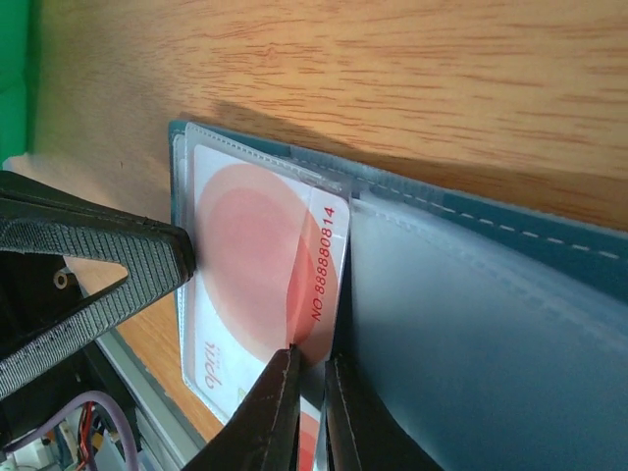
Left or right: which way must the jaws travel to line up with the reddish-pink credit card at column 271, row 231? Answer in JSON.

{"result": "left"}

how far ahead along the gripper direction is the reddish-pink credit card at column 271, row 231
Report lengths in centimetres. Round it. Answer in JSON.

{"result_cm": 1}

